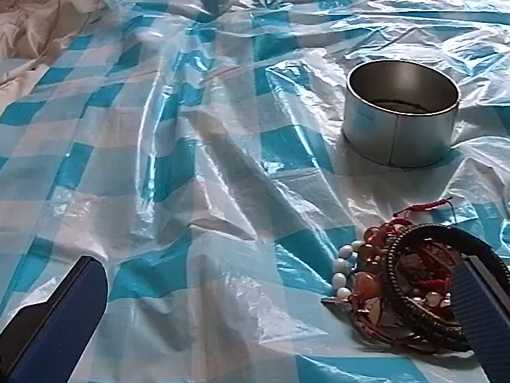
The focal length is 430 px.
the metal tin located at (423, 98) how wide 9.0 centimeters
